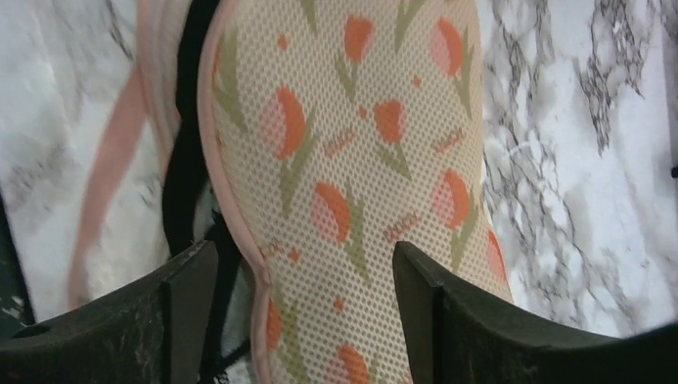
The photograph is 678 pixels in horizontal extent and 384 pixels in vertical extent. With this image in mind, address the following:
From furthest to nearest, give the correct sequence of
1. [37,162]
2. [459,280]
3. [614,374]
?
[37,162] → [459,280] → [614,374]

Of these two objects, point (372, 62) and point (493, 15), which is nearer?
point (372, 62)

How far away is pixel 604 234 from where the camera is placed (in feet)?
1.072

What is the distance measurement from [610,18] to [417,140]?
202 millimetres

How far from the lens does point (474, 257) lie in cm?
22.2

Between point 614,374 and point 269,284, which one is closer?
point 614,374

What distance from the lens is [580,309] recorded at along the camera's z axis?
0.326 metres

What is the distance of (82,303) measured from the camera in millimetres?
213

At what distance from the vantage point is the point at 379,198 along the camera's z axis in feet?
0.684

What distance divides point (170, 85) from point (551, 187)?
0.852 feet

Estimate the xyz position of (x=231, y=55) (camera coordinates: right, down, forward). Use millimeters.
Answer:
(-44, -56, 172)

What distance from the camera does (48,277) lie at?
0.207m

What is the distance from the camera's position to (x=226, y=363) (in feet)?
0.772

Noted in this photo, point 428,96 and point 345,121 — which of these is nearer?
point 345,121

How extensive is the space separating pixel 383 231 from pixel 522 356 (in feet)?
0.499

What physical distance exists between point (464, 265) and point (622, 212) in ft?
0.624

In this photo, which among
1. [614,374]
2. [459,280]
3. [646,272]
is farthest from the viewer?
[646,272]

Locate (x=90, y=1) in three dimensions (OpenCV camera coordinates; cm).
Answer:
(-12.2, -9.4, 20.2)

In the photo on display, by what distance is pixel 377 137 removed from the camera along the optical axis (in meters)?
0.213

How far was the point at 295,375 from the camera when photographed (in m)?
0.180

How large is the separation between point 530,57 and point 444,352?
260 mm

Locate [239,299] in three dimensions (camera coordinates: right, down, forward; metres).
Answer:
(-0.055, 0.058, 0.228)

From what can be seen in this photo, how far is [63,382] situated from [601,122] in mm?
354
